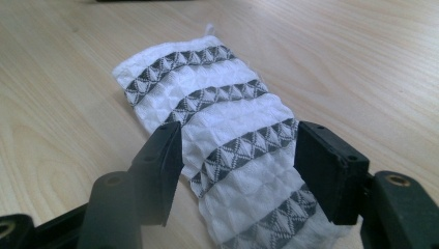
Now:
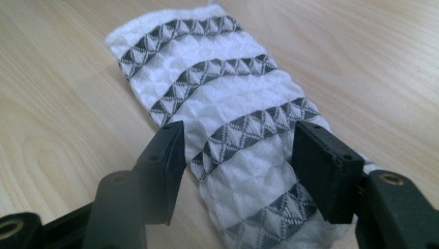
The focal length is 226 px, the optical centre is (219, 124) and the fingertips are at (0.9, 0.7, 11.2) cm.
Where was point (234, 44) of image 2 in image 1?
[228, 71]
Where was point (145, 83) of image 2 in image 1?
[148, 110]
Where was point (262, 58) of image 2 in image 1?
[254, 83]
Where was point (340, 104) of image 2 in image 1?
[328, 123]
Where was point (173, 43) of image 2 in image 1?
[172, 73]
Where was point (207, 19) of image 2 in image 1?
[203, 49]
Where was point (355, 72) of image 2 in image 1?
[342, 93]
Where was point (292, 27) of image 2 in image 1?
[283, 52]
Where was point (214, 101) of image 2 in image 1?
[208, 126]
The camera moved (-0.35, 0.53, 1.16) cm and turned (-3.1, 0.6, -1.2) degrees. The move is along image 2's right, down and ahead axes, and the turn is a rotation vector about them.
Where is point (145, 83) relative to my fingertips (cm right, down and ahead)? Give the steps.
In image 1: (148, 110)
Lens distortion: small
With the camera's turn undone = (148, 110) rotated by (3.1, -0.6, 1.2) degrees = (145, 96)
Parallax in y = 96 - 83 = 13 px
Pixels from centre = 96 - 124 = -28 px
Depth = (focal length * move down - pixels from centre * move ahead) / parallax = (226 * 0.53 - (-28) * 1.16) / 13 = (119.78 - (-32.48)) / 13 = 152.26 / 13 = 11.7 cm
Right of the camera = (x - centre x) * depth / focal length = (145 - 219) * 11.7 / 226 = -3.8 cm
Down from the camera = (y - centre y) * depth / focal length = (83 - 124) * 11.7 / 226 = -2.1 cm
From the fingertips = (right, down, depth) - fingertips = (-3.8, -2.1, 11.7) - (0.9, 0.7, 11.2) = (-4.7, -2.8, 0.5) cm
Would the fingertips close on that exact spot? no
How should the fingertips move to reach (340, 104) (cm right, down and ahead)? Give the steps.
In image 1: (328, 123)
Lens distortion: small
With the camera's turn undone = (328, 123) rotated by (3.1, -0.6, 1.2) degrees = (325, 113)
Parallax in x = 325 - 340 = -15 px
Pixels from centre = 325 - 219 = 106 px
Depth = (focal length * move right - pixels from centre * move ahead) / parallax = (226 * (-0.35) - 106 * 1.16) / (-15) = (-79.1 - 122.96) / (-15) = -202.06 / (-15) = 13.5 cm
Right of the camera = (x - centre x) * depth / focal length = (340 - 219) * 13.5 / 226 = 7.2 cm
Down from the camera = (y - centre y) * depth / focal length = (104 - 124) * 13.5 / 226 = -1.2 cm
From the fingertips = (right, down, depth) - fingertips = (7.2, -1.2, 13.5) - (0.9, 0.7, 11.2) = (6.3, -1.9, 2.3) cm
Would the fingertips close on that exact spot? no
